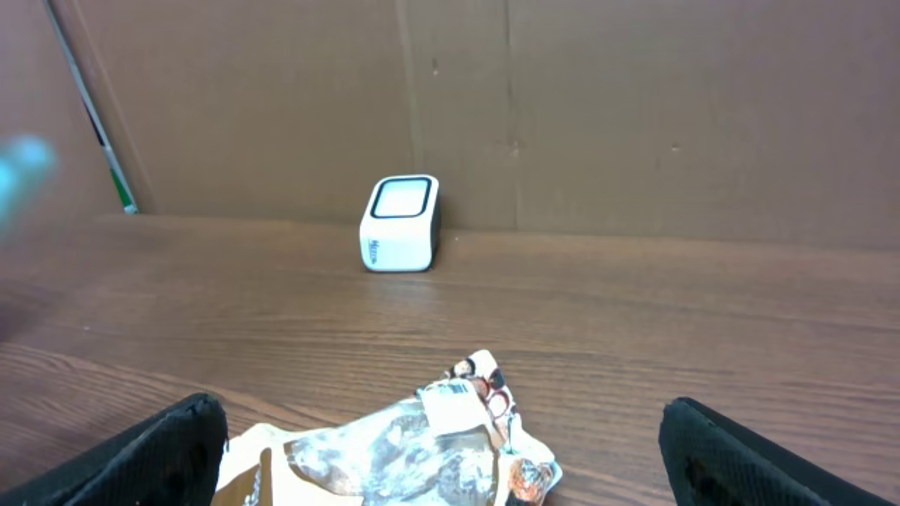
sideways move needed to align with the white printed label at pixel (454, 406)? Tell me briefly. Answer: My estimate is 0.005 m right.
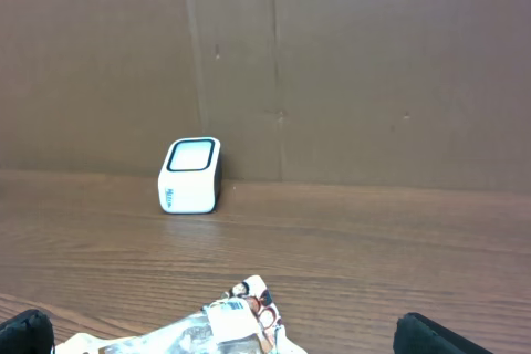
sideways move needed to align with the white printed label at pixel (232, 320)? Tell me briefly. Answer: My estimate is 0.005 m right.
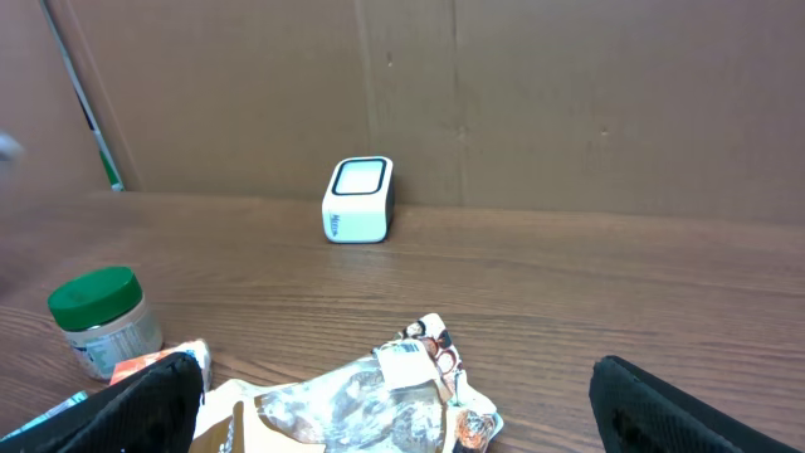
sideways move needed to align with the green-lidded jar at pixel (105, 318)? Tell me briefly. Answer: My estimate is 0.252 m left.
